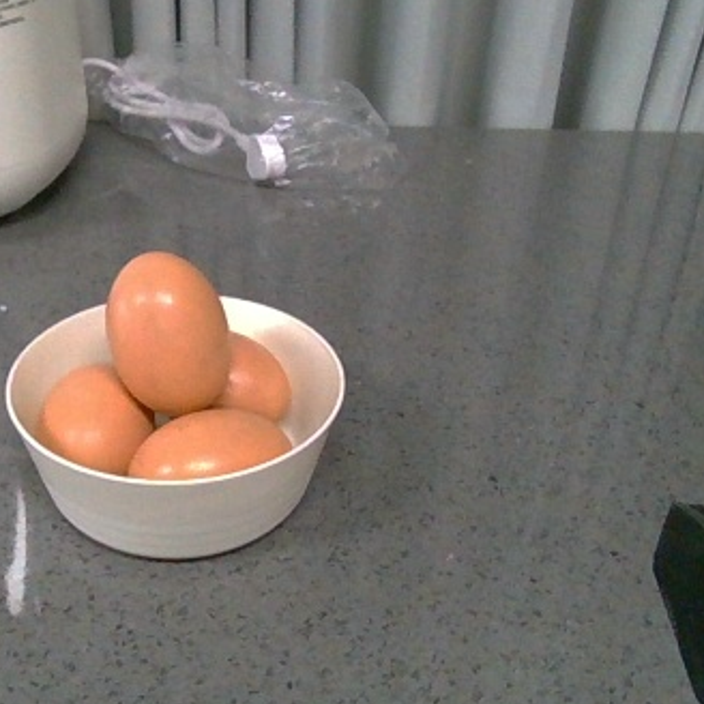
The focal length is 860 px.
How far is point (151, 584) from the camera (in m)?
0.281
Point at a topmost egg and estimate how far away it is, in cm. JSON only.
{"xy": [164, 316], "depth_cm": 28.9}
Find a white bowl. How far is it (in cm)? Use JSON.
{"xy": [220, 514], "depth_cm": 27.2}
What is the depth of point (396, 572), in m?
0.285
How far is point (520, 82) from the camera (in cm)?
71.1
